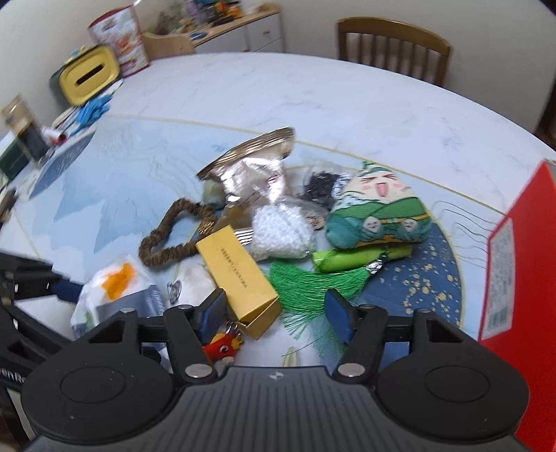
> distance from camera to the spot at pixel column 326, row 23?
84.1 cm
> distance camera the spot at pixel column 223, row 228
19.4 cm
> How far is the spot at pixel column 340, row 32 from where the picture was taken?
74.4 cm
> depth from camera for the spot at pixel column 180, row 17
69.4 cm
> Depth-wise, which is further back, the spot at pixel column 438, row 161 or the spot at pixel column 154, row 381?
the spot at pixel column 438, row 161
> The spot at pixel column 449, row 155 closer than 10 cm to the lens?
no
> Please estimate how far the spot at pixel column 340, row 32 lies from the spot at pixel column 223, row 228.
97.2 cm
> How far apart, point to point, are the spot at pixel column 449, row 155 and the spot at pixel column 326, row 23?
99.2 cm
